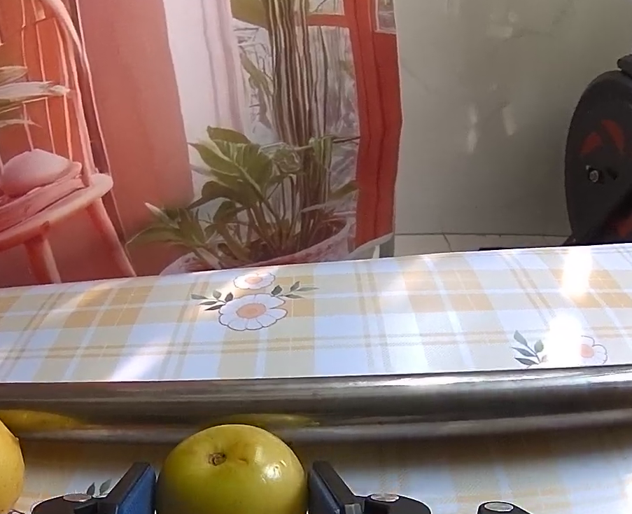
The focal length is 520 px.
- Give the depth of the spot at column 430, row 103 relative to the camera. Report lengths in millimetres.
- 1197 mm
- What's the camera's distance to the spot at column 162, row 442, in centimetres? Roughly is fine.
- 20 cm
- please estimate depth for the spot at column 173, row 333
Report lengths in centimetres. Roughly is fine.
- 28 cm
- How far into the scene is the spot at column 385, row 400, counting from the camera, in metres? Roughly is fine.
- 0.19 m
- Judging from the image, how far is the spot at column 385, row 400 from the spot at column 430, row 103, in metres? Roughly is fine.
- 1.12 m
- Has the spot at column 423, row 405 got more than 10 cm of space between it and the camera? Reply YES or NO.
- YES
